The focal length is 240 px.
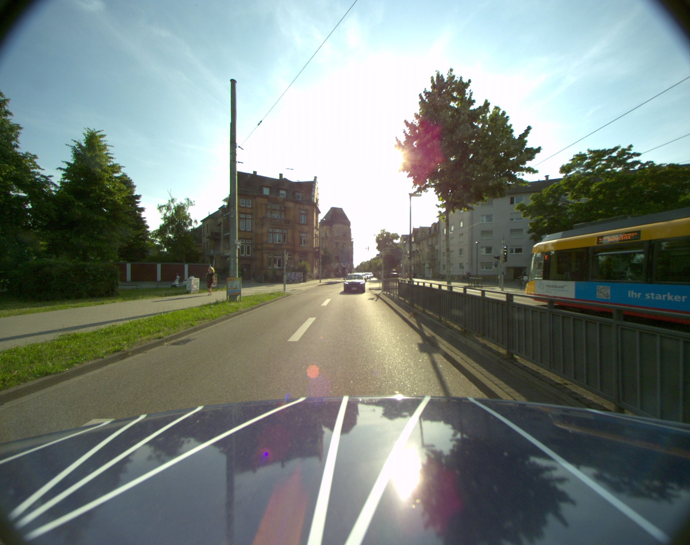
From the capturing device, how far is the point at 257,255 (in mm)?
35608

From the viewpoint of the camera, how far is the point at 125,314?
349 inches

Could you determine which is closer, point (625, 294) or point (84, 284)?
point (625, 294)

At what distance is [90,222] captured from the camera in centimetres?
1736

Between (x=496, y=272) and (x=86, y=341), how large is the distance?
165ft

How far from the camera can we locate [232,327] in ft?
26.2

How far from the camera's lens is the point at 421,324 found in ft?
23.2

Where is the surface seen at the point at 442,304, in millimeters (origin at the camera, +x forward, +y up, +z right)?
(6081, -738, 2421)

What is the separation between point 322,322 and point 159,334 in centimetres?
455

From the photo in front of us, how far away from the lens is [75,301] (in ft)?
39.1

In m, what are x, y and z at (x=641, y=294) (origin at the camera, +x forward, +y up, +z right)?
(7.01, -0.56, 8.53)

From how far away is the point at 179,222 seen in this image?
44545mm

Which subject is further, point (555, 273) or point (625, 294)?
point (555, 273)

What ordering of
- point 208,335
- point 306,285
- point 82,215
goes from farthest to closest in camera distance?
point 306,285 → point 82,215 → point 208,335

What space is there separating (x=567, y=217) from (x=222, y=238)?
52.4m

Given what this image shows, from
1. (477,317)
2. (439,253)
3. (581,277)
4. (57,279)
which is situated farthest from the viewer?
(439,253)

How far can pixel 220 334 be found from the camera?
7135 mm

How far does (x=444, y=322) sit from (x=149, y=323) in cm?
841

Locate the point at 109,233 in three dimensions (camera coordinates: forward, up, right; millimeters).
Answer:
(17980, 3073, -17609)

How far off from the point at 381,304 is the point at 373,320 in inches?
156

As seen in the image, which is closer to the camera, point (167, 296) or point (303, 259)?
point (167, 296)

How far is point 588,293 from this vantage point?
28.3 feet

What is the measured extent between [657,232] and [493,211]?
42.4 metres
